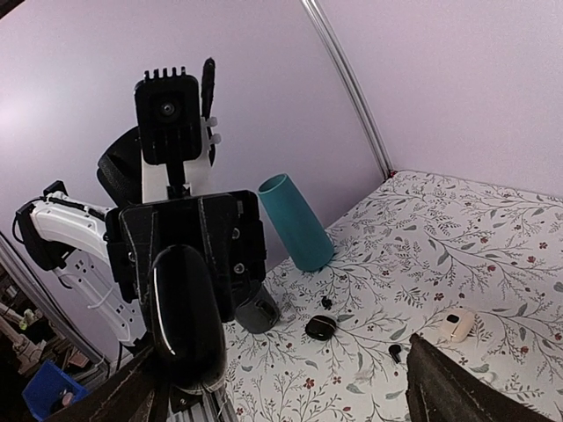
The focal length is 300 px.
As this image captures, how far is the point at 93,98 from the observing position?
558mm

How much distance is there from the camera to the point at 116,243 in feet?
0.552

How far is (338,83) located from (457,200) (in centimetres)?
45.6

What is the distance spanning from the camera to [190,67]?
2.073 feet

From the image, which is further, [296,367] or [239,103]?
[239,103]

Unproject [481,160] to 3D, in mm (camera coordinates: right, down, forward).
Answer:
(448, -110, 569)

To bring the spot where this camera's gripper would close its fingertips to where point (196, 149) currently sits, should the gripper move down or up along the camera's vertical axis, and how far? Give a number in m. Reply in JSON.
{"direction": "up", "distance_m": 0.086}

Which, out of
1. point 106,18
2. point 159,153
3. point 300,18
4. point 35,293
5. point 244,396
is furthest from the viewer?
point 300,18

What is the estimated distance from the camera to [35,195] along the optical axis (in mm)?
540

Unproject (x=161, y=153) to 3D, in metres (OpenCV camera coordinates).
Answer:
(-0.068, -0.031, 0.158)

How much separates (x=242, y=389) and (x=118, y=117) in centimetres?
62.2

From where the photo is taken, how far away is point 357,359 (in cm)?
41.2

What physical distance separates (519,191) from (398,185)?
1.120 ft

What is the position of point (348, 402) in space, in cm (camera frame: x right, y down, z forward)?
(9.2, 27.0, 35.4)

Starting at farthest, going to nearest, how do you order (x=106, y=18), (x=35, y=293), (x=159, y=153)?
(x=35, y=293)
(x=106, y=18)
(x=159, y=153)

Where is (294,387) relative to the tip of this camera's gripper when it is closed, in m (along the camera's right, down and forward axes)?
(0.017, 0.230, 0.325)

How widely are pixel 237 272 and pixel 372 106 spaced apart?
29.65 inches

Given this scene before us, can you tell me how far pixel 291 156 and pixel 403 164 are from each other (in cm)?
33.7

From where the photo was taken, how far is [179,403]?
46.0cm

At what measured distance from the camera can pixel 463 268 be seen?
0.447 metres

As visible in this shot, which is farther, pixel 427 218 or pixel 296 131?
pixel 296 131

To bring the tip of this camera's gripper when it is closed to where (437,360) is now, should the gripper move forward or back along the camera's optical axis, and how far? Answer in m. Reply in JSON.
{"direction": "back", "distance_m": 0.020}

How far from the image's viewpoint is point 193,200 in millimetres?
168

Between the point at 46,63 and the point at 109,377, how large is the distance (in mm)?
806

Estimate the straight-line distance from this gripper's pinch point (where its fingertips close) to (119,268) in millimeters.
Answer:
132

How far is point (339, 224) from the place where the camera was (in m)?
0.767

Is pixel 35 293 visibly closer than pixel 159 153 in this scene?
No
